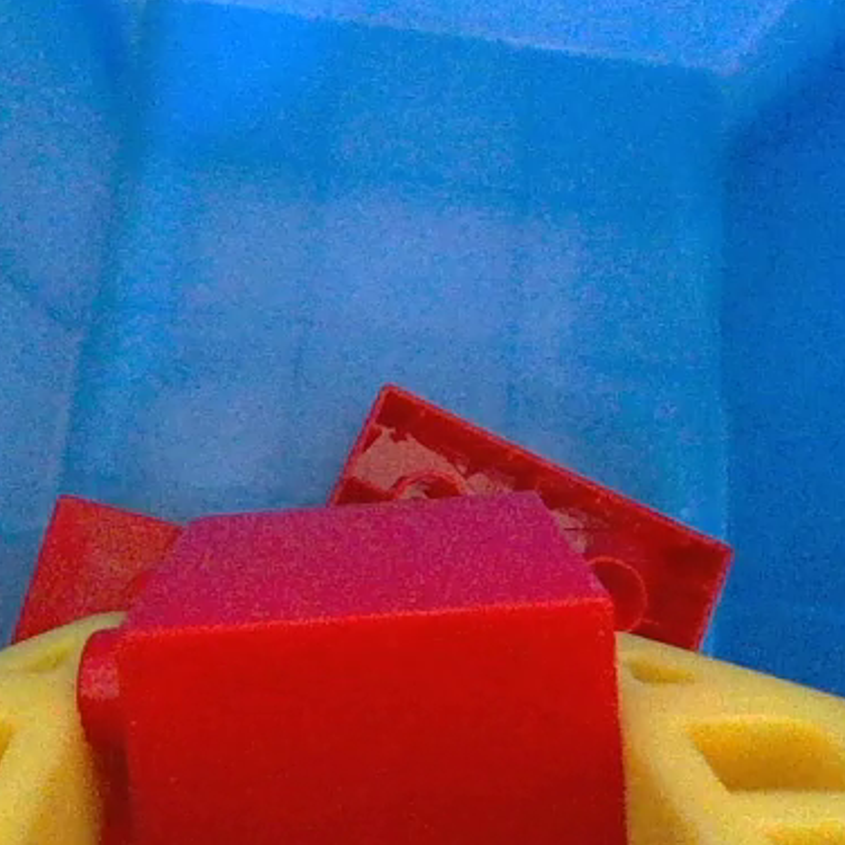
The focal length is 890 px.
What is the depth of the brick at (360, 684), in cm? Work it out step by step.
True span: about 4.3 cm
Edge pixels: (79, 684), (616, 684)
Span in pixels = 616 - 79 = 537 px
Distance from the camera = focal length * true span / span in pixels = 890 * 4.3 / 537 = 7.1 cm
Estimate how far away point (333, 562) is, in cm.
7.9
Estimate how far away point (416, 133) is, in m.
0.183
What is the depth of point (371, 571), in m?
0.076
